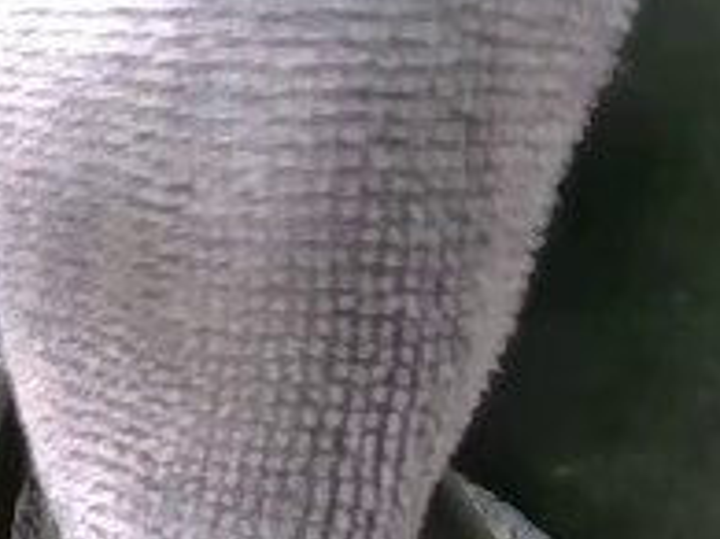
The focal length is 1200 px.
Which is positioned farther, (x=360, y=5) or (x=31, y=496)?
(x=31, y=496)

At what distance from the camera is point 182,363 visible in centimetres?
7.2

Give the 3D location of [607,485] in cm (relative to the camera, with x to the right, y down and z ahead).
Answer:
(2.4, 2.2, 12.8)

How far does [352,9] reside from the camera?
0.068 meters

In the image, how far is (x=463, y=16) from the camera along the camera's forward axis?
0.070 meters

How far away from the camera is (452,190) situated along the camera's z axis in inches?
2.88

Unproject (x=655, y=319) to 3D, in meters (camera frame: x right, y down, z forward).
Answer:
(0.027, 0.005, 0.122)

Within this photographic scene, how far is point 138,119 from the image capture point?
6.9 cm

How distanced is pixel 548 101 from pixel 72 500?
0.039m

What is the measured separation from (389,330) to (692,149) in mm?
52

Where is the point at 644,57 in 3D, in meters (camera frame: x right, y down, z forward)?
(0.023, -0.017, 0.111)

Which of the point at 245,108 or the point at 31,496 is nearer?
the point at 245,108

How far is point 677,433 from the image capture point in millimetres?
128

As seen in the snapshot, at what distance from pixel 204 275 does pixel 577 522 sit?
7.2 centimetres

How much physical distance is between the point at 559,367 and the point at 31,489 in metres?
0.054

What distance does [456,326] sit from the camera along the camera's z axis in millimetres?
76

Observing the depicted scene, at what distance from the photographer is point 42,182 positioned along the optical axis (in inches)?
2.82

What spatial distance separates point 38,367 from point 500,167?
3.1cm

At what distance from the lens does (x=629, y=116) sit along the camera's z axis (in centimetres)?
11.3
